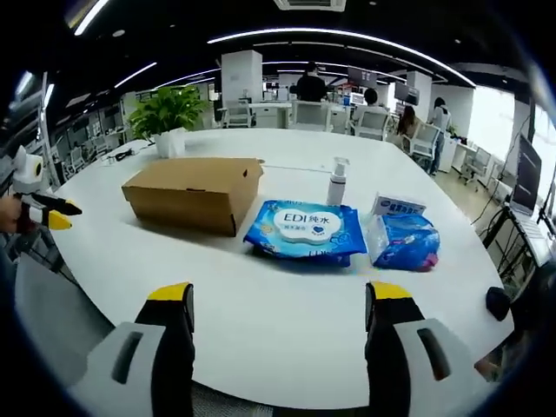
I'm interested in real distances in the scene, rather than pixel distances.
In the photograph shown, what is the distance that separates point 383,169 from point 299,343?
619 mm

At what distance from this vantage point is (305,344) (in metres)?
0.169

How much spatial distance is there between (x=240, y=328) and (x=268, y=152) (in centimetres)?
62.6

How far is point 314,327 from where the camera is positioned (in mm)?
188

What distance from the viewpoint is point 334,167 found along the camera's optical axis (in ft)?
1.029

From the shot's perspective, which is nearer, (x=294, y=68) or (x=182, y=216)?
(x=182, y=216)

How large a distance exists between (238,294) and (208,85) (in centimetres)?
638.6

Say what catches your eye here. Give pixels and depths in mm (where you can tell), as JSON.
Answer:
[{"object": "small white box", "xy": [398, 206], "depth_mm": 312}, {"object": "shoe box", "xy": [195, 193], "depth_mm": 278}, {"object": "clear pump bottle", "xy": [337, 182]}]

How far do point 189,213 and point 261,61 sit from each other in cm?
633.7

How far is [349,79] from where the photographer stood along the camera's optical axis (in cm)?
234.9

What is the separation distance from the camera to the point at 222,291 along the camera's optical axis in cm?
23.0

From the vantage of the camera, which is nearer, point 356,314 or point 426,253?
point 356,314

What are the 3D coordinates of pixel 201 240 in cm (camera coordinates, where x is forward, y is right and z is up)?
(31.3, -14.2, -6.5)

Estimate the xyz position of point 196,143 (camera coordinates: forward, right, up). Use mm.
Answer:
(880, -444, 331)

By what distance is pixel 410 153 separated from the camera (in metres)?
2.178

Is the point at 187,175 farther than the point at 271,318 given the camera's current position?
Yes

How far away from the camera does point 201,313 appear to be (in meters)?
0.198

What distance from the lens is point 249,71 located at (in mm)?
4321
